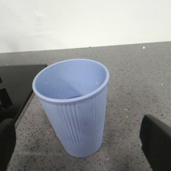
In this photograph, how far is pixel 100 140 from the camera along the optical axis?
227mm

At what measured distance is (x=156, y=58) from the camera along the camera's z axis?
41.7cm

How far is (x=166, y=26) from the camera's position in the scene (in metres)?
0.476

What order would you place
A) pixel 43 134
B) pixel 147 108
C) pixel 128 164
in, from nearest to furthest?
pixel 128 164, pixel 43 134, pixel 147 108

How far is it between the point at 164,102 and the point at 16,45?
1.449ft

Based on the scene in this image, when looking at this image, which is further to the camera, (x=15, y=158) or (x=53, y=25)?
(x=53, y=25)

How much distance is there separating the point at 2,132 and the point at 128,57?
15.25 inches

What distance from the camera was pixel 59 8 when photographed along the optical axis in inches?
17.98

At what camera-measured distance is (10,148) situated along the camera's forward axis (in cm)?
10.0

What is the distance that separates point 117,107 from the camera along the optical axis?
0.296m

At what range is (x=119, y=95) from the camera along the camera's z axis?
320 mm

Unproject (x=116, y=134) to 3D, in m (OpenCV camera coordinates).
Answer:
(0.043, 0.070, 0.251)

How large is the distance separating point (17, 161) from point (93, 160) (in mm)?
100

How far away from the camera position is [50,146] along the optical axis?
24.5cm

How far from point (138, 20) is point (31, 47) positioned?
319mm

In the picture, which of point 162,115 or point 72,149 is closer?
point 72,149

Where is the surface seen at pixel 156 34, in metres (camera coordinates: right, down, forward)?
(0.194, -0.141, 0.489)

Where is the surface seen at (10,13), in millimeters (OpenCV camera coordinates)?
(-206, -197, 472)

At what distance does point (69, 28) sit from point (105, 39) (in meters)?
0.106

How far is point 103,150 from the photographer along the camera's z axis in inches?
9.15

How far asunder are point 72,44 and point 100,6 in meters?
0.131

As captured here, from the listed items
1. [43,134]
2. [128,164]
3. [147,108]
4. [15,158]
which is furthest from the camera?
[147,108]
